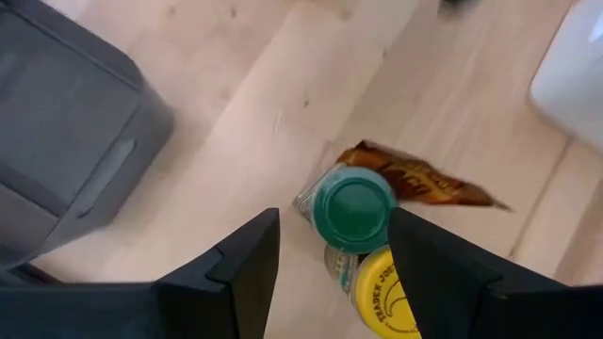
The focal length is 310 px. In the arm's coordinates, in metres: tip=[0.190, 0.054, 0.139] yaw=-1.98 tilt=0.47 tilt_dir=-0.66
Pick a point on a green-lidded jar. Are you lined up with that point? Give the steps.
Green-lidded jar: at (350, 212)
Where the gripper would land: (313, 219)
Error right in the picture ≈ 0.019 m
Error up in the picture ≈ 0.004 m
Picture right, in the arm's axes = (cos(yaw), sin(yaw)) = (cos(-1.98), sin(-1.98)) = (-0.398, -0.917)
Picture up, in the arm's axes = (-sin(yaw), cos(yaw)) = (0.917, -0.398)
Move = error right × picture right + error up × picture up = 0.019 × (-0.398, -0.917) + 0.004 × (0.917, -0.398) = (-0.004, -0.019) m
New position = tip + move = (0.190, 0.054) + (-0.004, -0.019) = (0.186, 0.035) m
Distance to move = √((-0.004)² + (-0.019)²) = 0.019 m
Lined up (within 0.02 m)? 0.019 < 0.02, so yes
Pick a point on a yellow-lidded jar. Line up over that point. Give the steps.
Yellow-lidded jar: at (386, 294)
Where the gripper would land: (313, 219)
Error right in the picture ≈ 0.036 m
Error up in the picture ≈ -0.037 m
Picture right, in the arm's axes = (cos(yaw), sin(yaw)) = (cos(-1.98), sin(-1.98)) = (-0.398, -0.917)
Picture up, in the arm's axes = (-sin(yaw), cos(yaw)) = (0.917, -0.398)
Move = error right × picture right + error up × picture up = 0.036 × (-0.398, -0.917) + (-0.037) × (0.917, -0.398) = (-0.048, -0.018) m
New position = tip + move = (0.190, 0.054) + (-0.048, -0.018) = (0.142, 0.036) m
Distance to move = √((-0.048)² + (-0.018)²) = 0.051 m
Lined up to begin with (within 0.02 m)? 0.051 ≥ 0.02, so no
